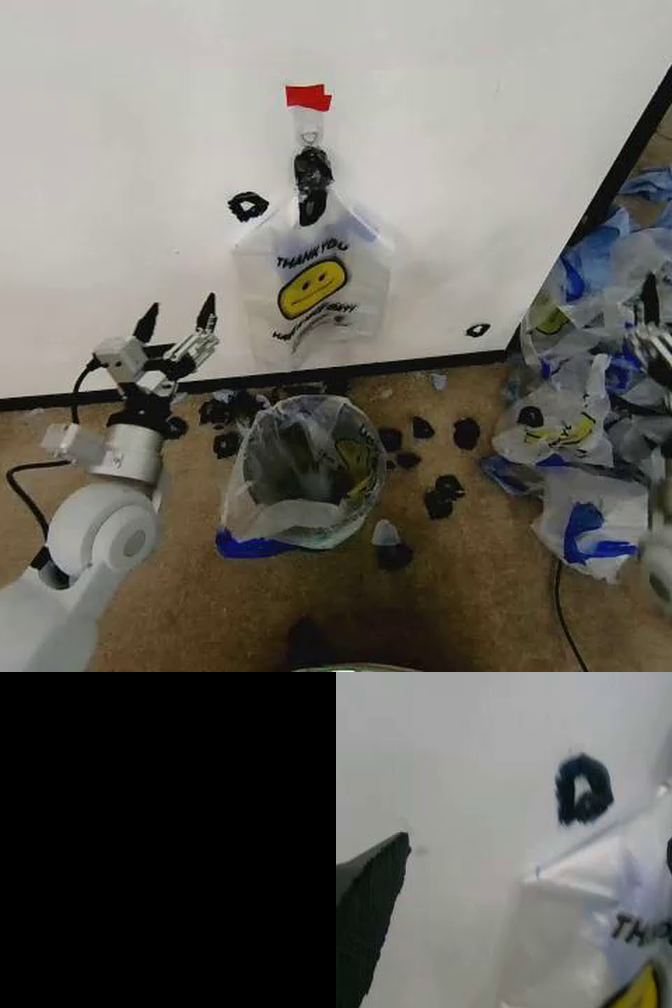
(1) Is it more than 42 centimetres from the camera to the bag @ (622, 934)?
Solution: nope
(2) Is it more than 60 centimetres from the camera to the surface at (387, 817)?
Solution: nope
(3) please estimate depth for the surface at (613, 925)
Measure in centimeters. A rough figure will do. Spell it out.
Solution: thirty centimetres
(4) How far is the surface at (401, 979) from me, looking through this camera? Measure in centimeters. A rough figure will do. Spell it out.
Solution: thirty-one centimetres
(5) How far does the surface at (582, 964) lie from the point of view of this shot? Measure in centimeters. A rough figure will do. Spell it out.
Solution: thirty centimetres
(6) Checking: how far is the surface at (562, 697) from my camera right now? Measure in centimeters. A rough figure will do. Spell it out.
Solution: twenty-nine centimetres
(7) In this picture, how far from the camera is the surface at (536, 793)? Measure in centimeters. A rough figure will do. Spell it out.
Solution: thirty centimetres
